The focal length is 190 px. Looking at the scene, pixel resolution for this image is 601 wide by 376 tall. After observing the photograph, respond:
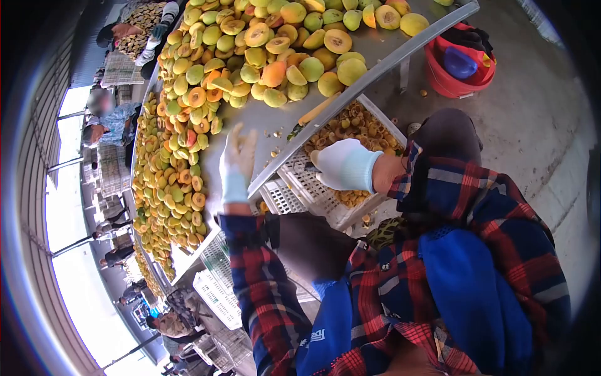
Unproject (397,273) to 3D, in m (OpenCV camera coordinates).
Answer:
(0.117, 0.106, 0.220)

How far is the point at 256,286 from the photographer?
30.7 centimetres

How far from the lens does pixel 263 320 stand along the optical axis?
24.6cm

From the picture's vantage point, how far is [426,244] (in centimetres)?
21.4

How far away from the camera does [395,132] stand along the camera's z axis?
44.4cm

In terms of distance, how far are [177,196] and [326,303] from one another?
70.9 cm

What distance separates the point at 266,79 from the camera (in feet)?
1.18

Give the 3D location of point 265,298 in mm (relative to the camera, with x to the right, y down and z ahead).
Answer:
(-74, 179, 285)

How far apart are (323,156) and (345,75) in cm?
16.4

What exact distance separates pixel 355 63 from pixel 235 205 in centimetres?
34.2

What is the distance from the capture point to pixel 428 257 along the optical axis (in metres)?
0.19

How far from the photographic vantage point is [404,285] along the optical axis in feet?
0.62

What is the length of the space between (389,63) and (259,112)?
347 millimetres

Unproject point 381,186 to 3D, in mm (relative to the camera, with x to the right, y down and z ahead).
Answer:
(102, -10, 258)

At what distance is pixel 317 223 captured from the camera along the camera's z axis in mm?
500

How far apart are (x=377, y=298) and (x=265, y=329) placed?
17.0cm

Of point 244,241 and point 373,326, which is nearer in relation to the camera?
point 373,326

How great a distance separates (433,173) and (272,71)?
35.2 centimetres

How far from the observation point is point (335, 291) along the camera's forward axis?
276 mm
